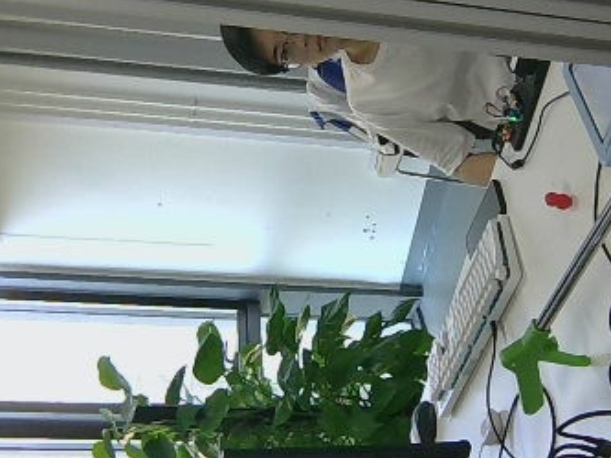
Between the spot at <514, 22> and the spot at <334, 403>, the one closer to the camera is the spot at <514, 22>.
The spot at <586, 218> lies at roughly 1.09 m from the camera.
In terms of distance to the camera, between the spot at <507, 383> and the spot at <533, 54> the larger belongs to the spot at <507, 383>.
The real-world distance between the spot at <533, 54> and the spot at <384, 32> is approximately 0.10 m.
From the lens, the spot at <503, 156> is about 1.39 m away.
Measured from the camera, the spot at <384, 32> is 0.53 m away.
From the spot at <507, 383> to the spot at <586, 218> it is 0.34 m.
